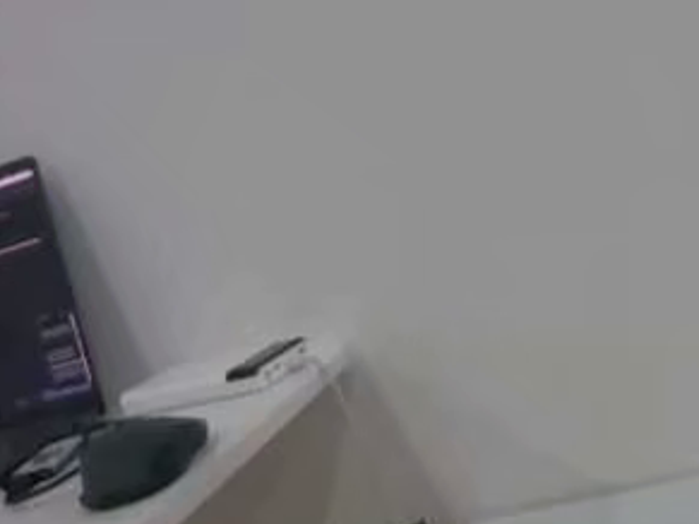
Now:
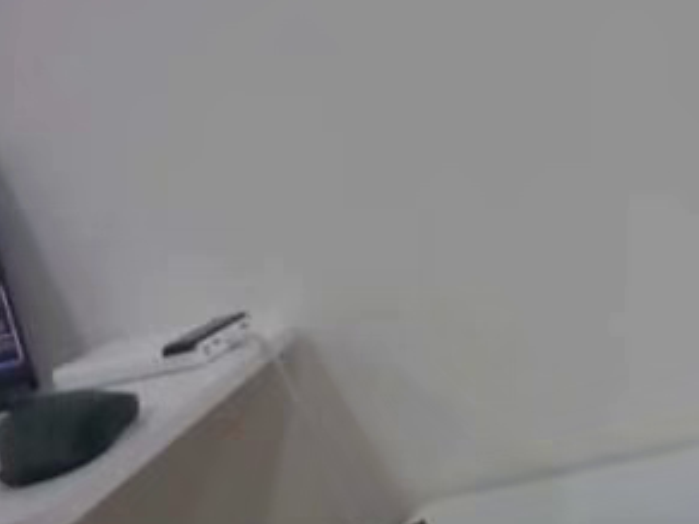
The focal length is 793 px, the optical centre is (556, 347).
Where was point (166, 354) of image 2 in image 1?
[229, 379]
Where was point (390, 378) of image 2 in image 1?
[443, 400]
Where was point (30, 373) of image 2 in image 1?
[98, 398]
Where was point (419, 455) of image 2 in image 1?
[471, 476]
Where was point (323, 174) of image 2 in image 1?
[378, 202]
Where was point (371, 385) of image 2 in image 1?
[424, 407]
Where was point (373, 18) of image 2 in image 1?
[427, 50]
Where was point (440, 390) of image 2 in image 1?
[492, 412]
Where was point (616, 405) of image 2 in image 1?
[666, 425]
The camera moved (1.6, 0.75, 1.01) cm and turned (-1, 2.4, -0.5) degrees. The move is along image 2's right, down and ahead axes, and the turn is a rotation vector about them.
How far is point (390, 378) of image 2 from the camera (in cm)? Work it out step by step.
Match in image 1: (443, 400)
Lens distortion: small
Without the rotation = (443, 400) rotated by (1, -2.4, 0.5) degrees = (409, 385)
Shift in x = 409 - 390 = 19 px
Pixels from centre = 409 - 556 = -147 px
Depth = (focal length * move right - pixels from centre * move ahead) / shift = (793 * 1.6 - (-147) * 1.01) / 19 = (1268.8 - (-148.47)) / 19 = 1417.27 / 19 = 74.6 cm
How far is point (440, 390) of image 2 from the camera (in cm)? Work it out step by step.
Match in image 1: (492, 412)
Lens distortion: small
Without the rotation = (492, 412) rotated by (1, -2.4, 0.5) degrees = (458, 398)
Shift in x = 458 - 440 = 18 px
Pixels from centre = 458 - 556 = -98 px
Depth = (focal length * move right - pixels from centre * move ahead) / shift = (793 * 1.6 - (-98) * 1.01) / 18 = (1268.8 - (-98.98)) / 18 = 1367.78 / 18 = 76.0 cm
